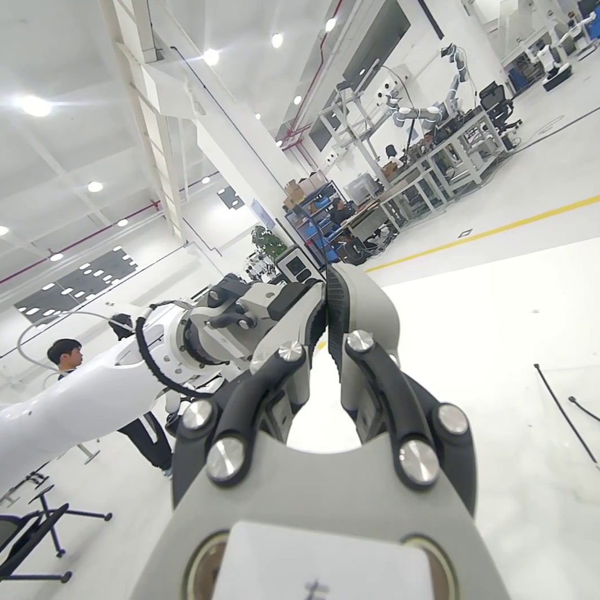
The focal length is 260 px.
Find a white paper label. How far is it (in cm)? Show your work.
Position in the image: (269, 561)
Opposite edges: (223, 560), (427, 560)
Size in the image = 427 − 223 = 204 px
Actual size ≈ 3.7 cm
Distance from the camera = focal length × actual size / size in the image = 260 × 3.7 / 204 = 4.7 cm
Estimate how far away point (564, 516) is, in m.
0.197
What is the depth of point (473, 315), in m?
0.456
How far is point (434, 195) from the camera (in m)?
3.789
